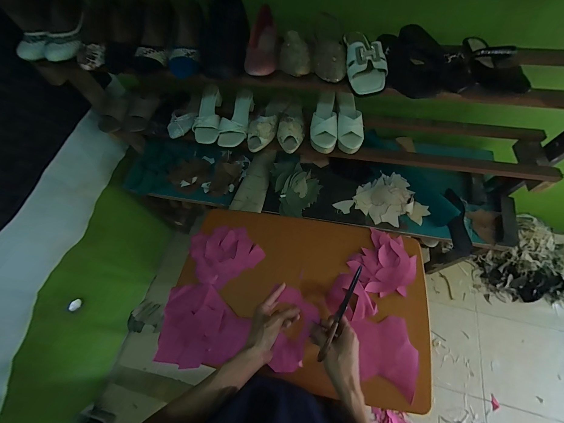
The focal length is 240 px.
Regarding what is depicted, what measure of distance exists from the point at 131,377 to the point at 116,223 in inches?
32.04

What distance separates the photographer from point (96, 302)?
1.098m

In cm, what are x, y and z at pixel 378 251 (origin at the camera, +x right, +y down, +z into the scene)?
(29.8, 12.5, 74.3)

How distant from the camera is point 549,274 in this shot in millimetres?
1245

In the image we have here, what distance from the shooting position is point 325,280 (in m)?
0.724

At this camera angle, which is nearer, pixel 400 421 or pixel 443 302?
pixel 400 421

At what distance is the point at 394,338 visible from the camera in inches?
25.04

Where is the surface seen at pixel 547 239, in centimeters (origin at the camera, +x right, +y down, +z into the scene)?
(148.7, 15.6, 134.1)

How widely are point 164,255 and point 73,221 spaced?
605 mm

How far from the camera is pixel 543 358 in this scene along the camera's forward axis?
1155 millimetres

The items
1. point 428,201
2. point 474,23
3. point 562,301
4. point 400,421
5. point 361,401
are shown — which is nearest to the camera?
point 361,401

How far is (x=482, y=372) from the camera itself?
3.758 ft

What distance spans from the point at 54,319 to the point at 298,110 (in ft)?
3.983

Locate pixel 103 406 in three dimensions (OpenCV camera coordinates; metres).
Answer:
(-0.872, 0.953, 1.171)

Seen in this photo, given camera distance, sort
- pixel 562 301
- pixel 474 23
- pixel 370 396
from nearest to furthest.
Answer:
pixel 370 396
pixel 474 23
pixel 562 301

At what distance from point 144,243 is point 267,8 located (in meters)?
1.172

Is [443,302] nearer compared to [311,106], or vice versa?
[311,106]

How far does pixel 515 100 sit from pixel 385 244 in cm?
45.7

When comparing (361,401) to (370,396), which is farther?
(370,396)

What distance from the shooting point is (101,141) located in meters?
0.874

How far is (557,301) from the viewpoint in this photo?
1236 mm

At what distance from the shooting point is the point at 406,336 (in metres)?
0.638

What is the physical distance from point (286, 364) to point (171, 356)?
311 mm
